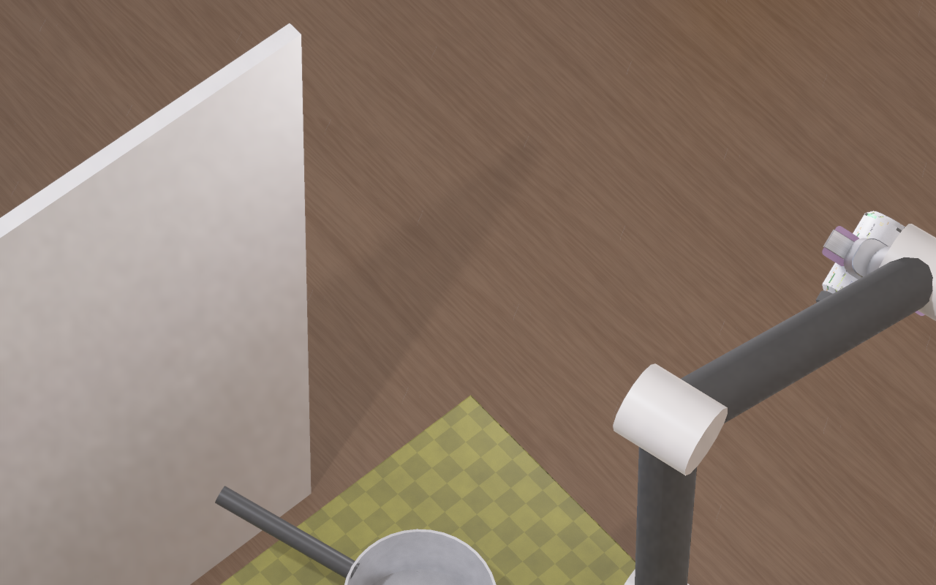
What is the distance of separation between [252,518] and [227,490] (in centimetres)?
4.1

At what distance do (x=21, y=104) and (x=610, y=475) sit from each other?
1.101m

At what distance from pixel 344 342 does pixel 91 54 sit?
65.7 cm

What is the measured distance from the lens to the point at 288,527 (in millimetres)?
3152

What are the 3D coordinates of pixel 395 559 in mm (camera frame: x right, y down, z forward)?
(-81, 299, 3217)

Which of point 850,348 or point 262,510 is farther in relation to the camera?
point 262,510

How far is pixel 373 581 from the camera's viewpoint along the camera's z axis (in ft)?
10.607

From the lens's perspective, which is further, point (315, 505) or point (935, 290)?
point (315, 505)

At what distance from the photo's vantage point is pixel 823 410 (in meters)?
4.233

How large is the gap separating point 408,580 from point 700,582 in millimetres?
934

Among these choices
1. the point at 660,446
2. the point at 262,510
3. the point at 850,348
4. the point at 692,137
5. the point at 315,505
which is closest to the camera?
the point at 660,446

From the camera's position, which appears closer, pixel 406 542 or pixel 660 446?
pixel 660 446

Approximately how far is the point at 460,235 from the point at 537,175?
16.3cm

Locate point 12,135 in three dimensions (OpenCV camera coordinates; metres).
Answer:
(-0.703, -0.242, 4.429)

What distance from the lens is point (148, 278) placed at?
3.317 meters

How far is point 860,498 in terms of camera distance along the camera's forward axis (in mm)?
4160

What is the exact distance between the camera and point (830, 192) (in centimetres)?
443.1

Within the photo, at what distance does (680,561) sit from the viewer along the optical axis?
2.895 m

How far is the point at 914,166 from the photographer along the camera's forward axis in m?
4.462

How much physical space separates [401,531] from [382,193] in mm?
1298

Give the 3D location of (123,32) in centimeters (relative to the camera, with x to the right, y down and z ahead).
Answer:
(-54.4, -41.1, 453.7)

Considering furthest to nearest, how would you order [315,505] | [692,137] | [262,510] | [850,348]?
[692,137], [315,505], [262,510], [850,348]

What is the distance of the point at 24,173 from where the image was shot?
4394 mm
